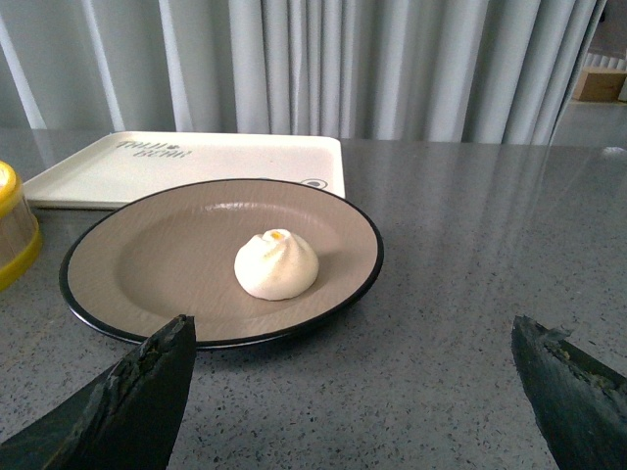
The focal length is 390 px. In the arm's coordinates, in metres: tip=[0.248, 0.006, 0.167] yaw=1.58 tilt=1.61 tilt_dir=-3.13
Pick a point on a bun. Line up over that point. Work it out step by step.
Bun: pixel (277, 264)
Where the gripper would land: below the picture
Error right in the picture ≈ -0.033 m
Error up in the picture ≈ 0.138 m
Picture right, in the arm's axes = (cos(yaw), sin(yaw)) = (cos(1.58), sin(1.58)) = (-0.009, 1.000)
Picture up, in the arm's axes = (-sin(yaw), cos(yaw)) = (-1.000, -0.009)
Move = error right * picture right + error up * picture up = -0.033 * (-0.009, 1.000) + 0.138 * (-1.000, -0.009) = (-0.138, -0.034) m
New position = tip + move = (0.248, 0.006) + (-0.138, -0.034) = (0.110, -0.028) m
Distance to move = sqrt((-0.138)^2 + (-0.034)^2) = 0.142 m
Lined up to begin with (within 0.02 m)? 0.142 >= 0.02, so no
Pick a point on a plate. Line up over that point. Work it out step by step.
Plate: pixel (147, 264)
Where the gripper would land: below the picture
Error right in the picture ≈ -0.136 m
Error up in the picture ≈ 0.174 m
Picture right, in the arm's axes = (cos(yaw), sin(yaw)) = (cos(1.58), sin(1.58)) = (-0.009, 1.000)
Picture up, in the arm's axes = (-sin(yaw), cos(yaw)) = (-1.000, -0.009)
Move = error right * picture right + error up * picture up = -0.136 * (-0.009, 1.000) + 0.174 * (-1.000, -0.009) = (-0.173, -0.138) m
New position = tip + move = (0.248, 0.006) + (-0.173, -0.138) = (0.075, -0.132) m
Distance to move = sqrt((-0.173)^2 + (-0.138)^2) = 0.221 m
Lined up to begin with (within 0.02 m)? 0.221 >= 0.02, so no
